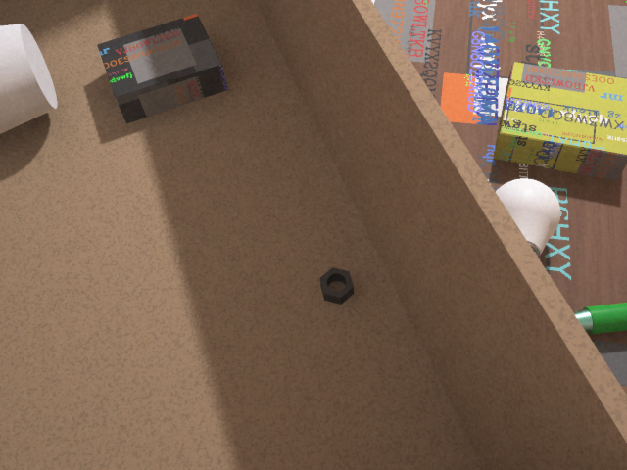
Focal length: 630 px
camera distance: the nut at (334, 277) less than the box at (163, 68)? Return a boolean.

true

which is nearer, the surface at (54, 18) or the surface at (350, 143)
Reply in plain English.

Between the surface at (54, 18) and the surface at (350, 143), the one more in the foreground is the surface at (350, 143).

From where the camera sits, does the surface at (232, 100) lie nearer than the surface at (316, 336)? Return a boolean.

false

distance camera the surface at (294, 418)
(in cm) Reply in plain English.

The estimated depth of the surface at (294, 418) from the camera is 36.3 cm.

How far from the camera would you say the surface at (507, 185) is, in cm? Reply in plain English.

The distance from the camera to the surface at (507, 185) is 39.8 cm.

